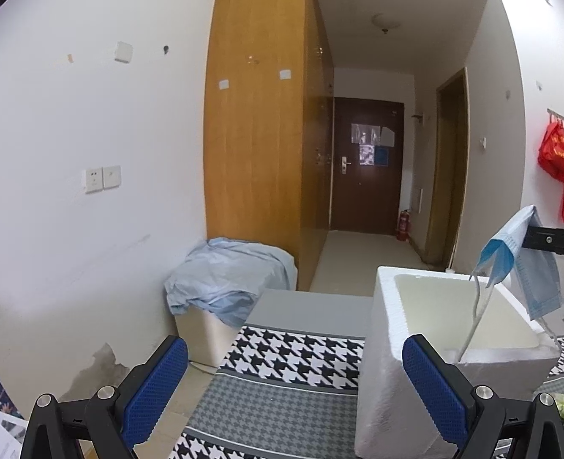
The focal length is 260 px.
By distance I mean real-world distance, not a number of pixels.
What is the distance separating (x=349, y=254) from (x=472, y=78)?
7.542ft

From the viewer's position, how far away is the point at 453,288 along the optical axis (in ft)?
0.879

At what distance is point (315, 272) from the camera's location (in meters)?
2.395

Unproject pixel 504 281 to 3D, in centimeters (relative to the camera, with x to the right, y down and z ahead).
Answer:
(37.3, 7.4, 31.1)

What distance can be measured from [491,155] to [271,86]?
4.886ft

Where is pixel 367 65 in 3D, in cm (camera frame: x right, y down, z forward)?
(118.7, -244.1, 311.1)

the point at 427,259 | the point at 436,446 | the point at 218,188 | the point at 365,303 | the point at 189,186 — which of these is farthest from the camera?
the point at 427,259

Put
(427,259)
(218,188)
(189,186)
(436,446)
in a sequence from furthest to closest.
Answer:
(427,259), (218,188), (189,186), (436,446)

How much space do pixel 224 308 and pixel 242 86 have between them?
1183 mm

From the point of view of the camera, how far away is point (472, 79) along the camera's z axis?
139.9cm

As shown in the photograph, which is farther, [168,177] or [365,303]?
[168,177]

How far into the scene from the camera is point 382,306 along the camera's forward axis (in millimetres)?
227

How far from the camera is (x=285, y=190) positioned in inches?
55.85

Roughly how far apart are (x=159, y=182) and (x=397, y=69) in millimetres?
3641

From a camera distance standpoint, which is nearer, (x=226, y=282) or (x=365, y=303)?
(x=365, y=303)

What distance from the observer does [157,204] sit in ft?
3.684

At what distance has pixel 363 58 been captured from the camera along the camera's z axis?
114.57 inches

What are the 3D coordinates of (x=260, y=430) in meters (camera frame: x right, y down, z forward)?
(-0.029, 0.231, 0.235)

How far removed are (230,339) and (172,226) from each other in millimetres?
629

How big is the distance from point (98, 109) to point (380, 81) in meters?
3.757

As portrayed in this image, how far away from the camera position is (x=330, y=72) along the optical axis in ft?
8.905

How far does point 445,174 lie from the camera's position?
2.360 metres

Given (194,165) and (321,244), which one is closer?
(194,165)
